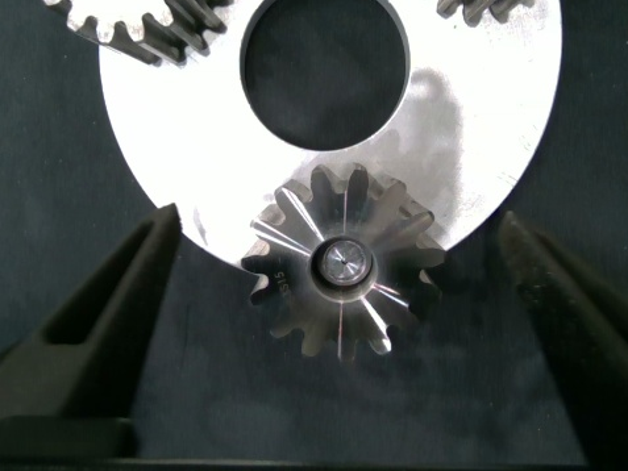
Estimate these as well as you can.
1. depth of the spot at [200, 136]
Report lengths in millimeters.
135 millimeters
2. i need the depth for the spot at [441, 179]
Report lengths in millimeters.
136 millimeters
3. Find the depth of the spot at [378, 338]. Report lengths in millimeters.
109 millimeters
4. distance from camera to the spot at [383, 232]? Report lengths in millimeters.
107 millimeters
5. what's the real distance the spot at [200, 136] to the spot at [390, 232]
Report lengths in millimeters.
69 millimeters
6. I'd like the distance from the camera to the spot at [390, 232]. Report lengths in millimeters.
107 millimeters
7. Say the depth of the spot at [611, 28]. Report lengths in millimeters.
130 millimeters
